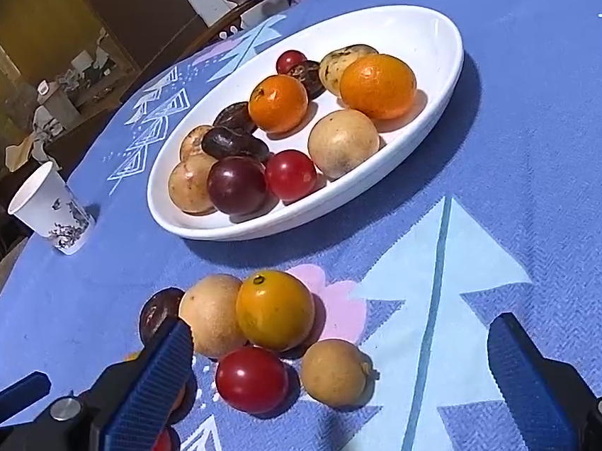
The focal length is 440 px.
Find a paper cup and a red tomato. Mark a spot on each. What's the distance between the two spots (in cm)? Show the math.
Paper cup: pixel (42, 204), depth ≈ 36.0 cm
Red tomato: pixel (290, 173), depth ≈ 24.5 cm
Gap across the image ≈ 27.0 cm
Depth gap = 36.0 − 24.5 = 11.5 cm
Straight-line distance = √(gap across the image² + depth gap²) = √(27.0² + 11.5²) = 29.3 cm
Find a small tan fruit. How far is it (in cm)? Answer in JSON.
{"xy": [333, 371], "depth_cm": 16.2}
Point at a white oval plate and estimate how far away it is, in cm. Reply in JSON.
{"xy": [423, 39], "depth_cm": 31.3}
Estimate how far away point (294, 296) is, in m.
0.190
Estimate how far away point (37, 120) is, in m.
1.254
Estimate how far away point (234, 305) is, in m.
0.209
